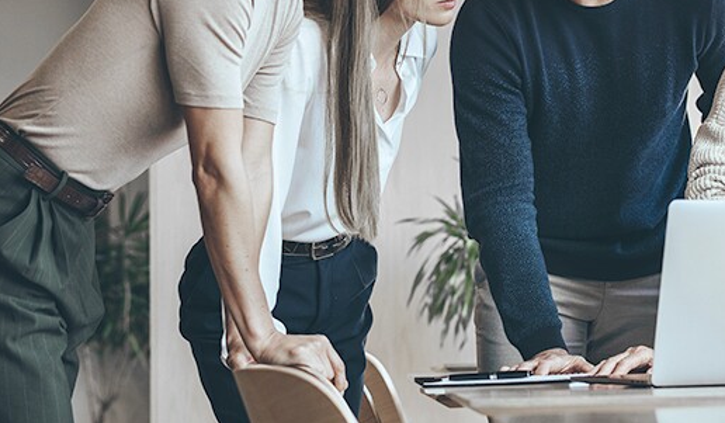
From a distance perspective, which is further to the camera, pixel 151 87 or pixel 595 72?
pixel 595 72

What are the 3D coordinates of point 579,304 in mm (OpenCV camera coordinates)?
(405, 173, 2847)

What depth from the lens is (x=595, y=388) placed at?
198 centimetres

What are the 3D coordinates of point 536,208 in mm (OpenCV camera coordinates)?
(326, -5, 2873)

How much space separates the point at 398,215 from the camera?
209 inches

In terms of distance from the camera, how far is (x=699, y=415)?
1392mm

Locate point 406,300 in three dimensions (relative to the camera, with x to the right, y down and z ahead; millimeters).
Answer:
(152, 303, 5258)

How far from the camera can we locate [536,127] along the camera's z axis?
2.90 metres

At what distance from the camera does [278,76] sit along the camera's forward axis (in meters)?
2.53

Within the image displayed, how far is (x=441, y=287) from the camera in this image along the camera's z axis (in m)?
5.11

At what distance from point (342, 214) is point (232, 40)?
58 cm

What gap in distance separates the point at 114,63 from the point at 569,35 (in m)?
1.03

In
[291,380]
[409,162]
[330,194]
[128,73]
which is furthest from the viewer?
[409,162]

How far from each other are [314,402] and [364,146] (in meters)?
1.13

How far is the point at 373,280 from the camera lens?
9.18ft

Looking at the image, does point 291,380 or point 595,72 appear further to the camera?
point 595,72

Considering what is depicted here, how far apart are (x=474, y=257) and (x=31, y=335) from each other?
3.03 m

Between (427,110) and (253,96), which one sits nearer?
(253,96)

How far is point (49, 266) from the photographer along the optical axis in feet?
6.95

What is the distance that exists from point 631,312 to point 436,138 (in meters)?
2.57

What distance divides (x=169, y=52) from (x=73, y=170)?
0.21 m

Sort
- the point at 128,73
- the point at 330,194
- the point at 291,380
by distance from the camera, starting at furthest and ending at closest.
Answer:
1. the point at 330,194
2. the point at 128,73
3. the point at 291,380

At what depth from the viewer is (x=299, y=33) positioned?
104 inches
